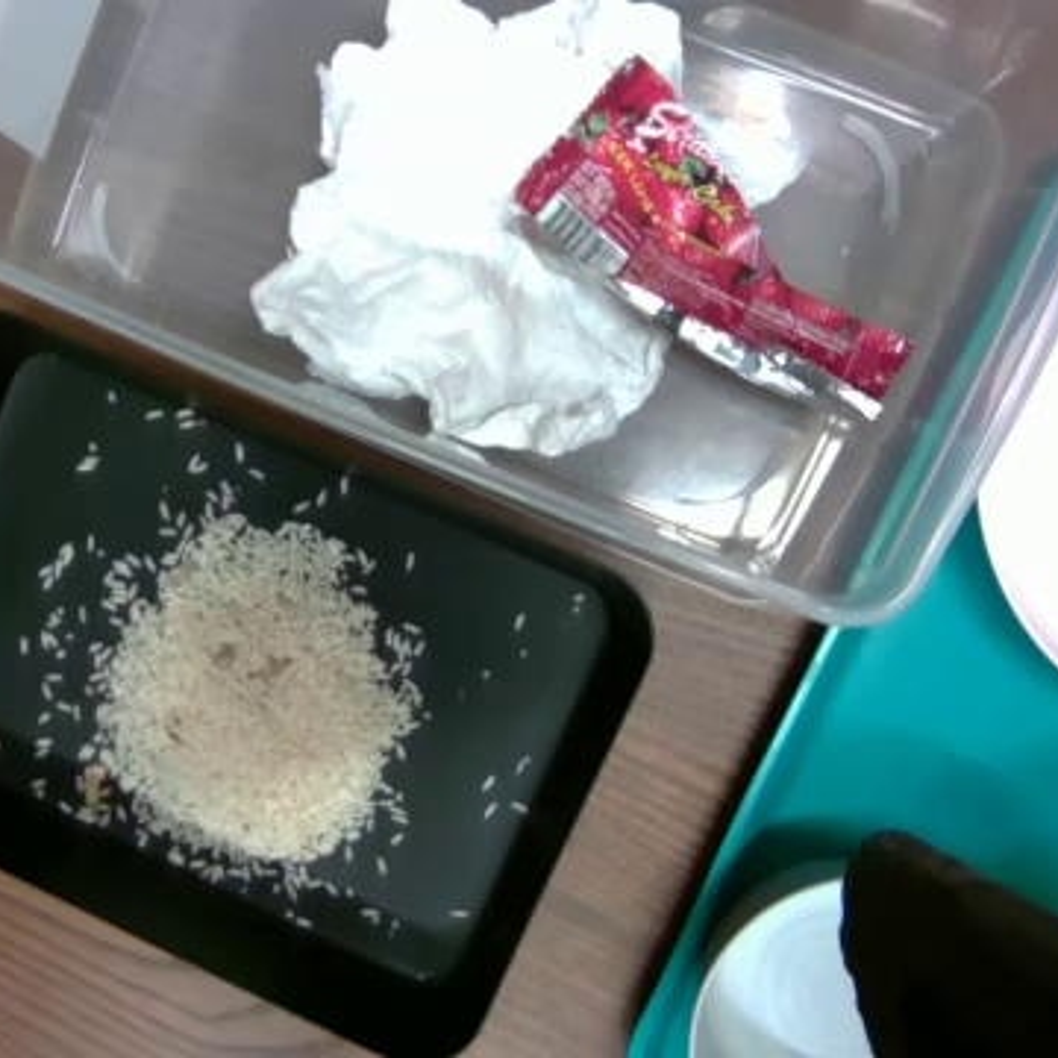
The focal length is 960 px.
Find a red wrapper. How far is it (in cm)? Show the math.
Position in the image: (630, 195)
Edges: (576, 126), (863, 413)
Size in the image = sqrt((863 - 576)**2 + (413 - 126)**2) = 406 px
True size ~ 13.0 cm
Depth = focal length * true size / size in the image = 960 * 13.0 / 406 = 30.7 cm
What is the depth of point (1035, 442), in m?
0.327
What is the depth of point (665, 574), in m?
0.352
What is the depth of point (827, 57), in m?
0.330
